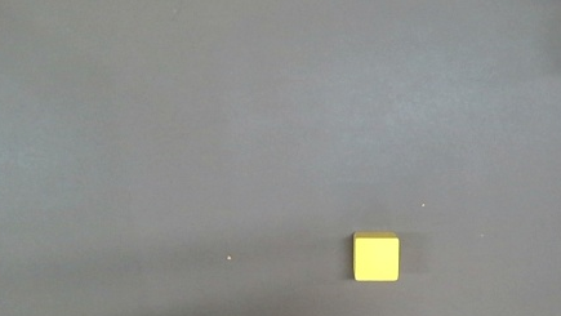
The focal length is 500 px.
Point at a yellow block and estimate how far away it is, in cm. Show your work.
Location: (377, 257)
Endpoints: (376, 231), (376, 281)
Apparent size = 281 − 231 = 50 px
Real size ≈ 5.9 cm
Distance = focal length × real size ÷ apparent size = 500 × 5.9 ÷ 50 = 59.0 cm
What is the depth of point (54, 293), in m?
0.613
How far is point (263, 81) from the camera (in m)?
0.588
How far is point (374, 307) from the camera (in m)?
0.620
